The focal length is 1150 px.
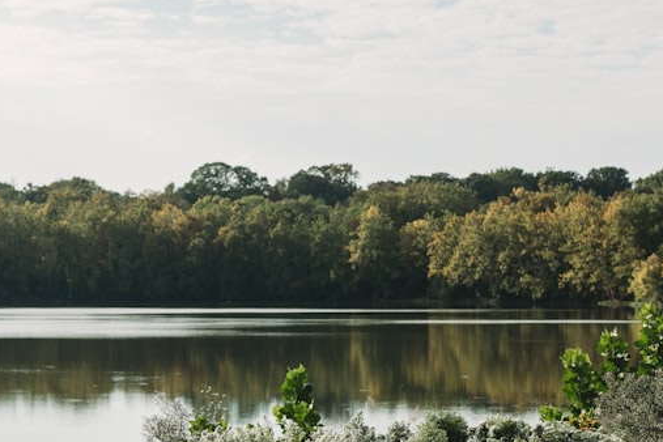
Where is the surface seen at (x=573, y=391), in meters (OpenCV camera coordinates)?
(2.31, 1.65, 11.25)

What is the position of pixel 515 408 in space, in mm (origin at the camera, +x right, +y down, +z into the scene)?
(3215, 3293, 20389)

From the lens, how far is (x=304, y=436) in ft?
33.5

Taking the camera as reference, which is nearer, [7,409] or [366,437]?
[366,437]

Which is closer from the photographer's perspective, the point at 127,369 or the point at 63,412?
the point at 63,412

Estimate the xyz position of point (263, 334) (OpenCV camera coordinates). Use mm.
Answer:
(-2592, 4317, 43772)

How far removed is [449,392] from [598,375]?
11.8 meters

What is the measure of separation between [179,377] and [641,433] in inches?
838

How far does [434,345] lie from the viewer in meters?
37.3

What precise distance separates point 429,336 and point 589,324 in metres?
11.9

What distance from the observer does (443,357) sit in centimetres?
3234

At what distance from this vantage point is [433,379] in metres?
25.8

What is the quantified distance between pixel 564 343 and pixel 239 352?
11.1 m

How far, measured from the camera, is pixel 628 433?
5636 millimetres

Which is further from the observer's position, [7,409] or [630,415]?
[7,409]

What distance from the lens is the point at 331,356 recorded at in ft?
106

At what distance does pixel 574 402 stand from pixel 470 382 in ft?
45.5

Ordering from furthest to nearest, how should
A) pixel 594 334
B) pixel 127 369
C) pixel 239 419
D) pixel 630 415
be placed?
pixel 594 334
pixel 127 369
pixel 239 419
pixel 630 415

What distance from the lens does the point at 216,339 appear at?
3992 centimetres

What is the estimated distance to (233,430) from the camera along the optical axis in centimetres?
1009

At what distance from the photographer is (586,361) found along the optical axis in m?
11.2

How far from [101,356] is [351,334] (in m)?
13.6

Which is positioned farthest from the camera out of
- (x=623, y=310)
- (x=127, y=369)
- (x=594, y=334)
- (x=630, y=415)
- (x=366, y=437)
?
(x=623, y=310)
